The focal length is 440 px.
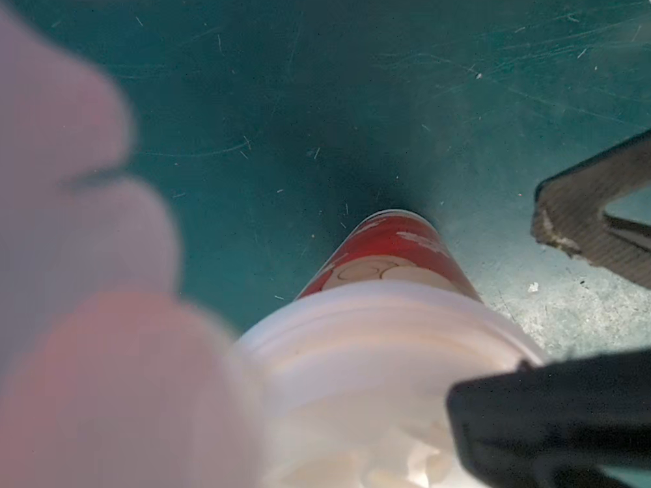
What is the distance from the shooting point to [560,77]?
0.702 feet

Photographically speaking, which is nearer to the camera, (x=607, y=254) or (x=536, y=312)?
(x=607, y=254)

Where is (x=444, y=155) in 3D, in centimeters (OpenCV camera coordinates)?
(6.7, -4.5, 23.5)

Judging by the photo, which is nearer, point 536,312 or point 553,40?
point 553,40

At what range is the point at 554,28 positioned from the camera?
20.8 cm

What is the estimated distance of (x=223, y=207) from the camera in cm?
26.6

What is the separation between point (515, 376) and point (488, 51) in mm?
194

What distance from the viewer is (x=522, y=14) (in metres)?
0.210

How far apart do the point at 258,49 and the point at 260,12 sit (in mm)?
17

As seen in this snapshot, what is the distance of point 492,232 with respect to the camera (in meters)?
0.242

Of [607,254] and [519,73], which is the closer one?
[607,254]

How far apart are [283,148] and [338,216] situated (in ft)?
0.154

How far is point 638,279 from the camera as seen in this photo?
0.304 ft

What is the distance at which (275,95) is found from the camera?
0.243 metres

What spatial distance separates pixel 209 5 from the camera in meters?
0.237

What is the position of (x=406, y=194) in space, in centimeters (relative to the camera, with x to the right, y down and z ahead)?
(4.7, -2.6, 24.5)

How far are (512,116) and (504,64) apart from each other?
0.082ft
